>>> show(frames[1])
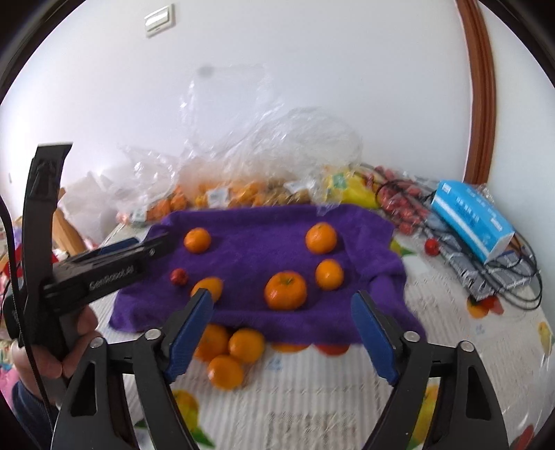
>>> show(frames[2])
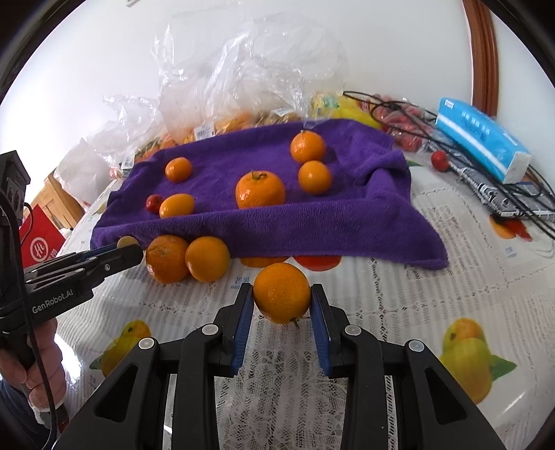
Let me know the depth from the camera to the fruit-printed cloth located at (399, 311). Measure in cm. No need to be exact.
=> 12
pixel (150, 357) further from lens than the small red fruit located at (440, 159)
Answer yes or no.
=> No.
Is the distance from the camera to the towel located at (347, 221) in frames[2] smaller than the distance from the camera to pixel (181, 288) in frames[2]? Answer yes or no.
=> Yes.
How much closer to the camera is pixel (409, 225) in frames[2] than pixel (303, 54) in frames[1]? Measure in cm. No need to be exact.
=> 20
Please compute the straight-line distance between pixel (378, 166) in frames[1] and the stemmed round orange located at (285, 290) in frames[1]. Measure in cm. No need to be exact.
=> 39
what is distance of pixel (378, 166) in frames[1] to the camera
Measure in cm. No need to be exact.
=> 44
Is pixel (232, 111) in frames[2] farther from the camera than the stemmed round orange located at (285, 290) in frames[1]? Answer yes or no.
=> Yes.
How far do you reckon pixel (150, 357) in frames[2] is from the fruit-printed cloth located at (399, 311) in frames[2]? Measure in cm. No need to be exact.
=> 14
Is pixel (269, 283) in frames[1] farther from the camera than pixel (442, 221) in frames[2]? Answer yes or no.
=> Yes.
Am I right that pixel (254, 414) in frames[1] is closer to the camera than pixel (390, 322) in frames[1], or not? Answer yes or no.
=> No.
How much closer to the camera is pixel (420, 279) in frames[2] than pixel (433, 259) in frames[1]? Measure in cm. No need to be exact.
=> 13
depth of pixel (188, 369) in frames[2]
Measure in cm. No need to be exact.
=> 5
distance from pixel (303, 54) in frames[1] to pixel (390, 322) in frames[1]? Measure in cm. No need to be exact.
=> 49
